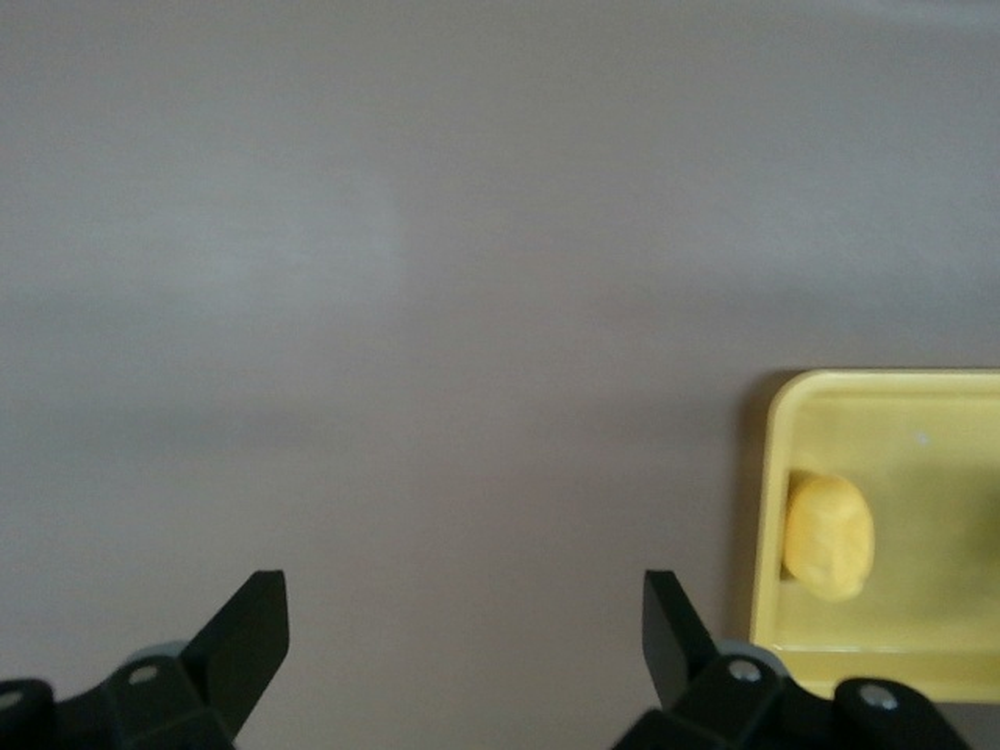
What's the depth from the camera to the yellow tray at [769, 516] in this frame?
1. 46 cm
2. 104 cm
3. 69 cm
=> 1.
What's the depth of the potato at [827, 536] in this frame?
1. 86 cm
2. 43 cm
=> 2.
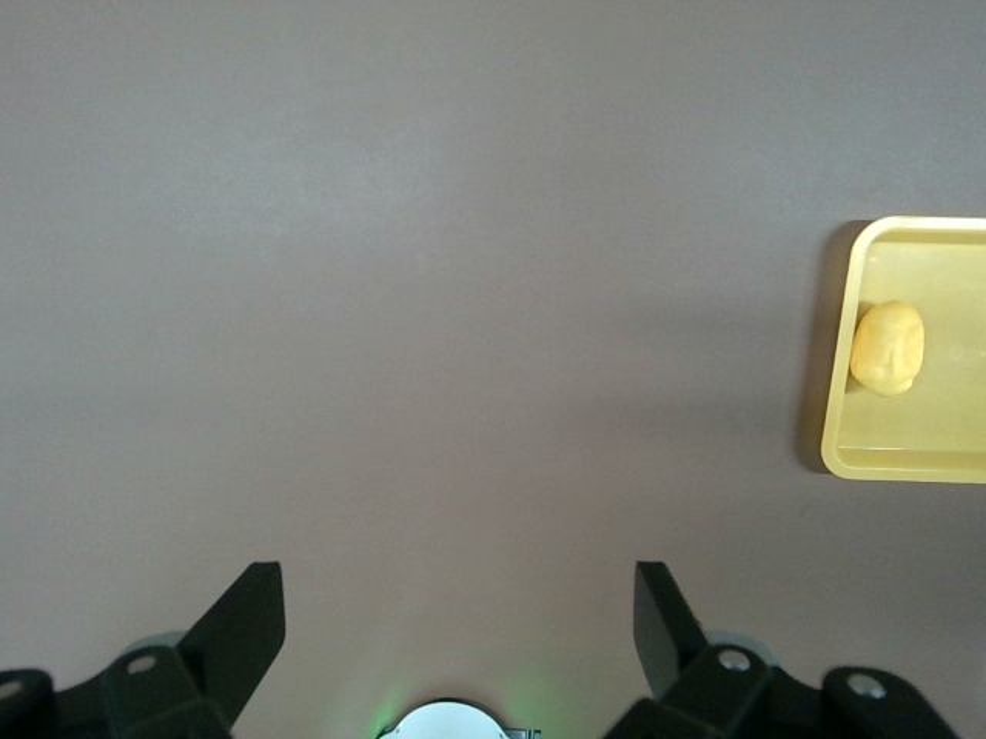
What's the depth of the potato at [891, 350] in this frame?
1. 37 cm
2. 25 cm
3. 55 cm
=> 3.
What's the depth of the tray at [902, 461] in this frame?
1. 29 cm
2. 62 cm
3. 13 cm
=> 2.
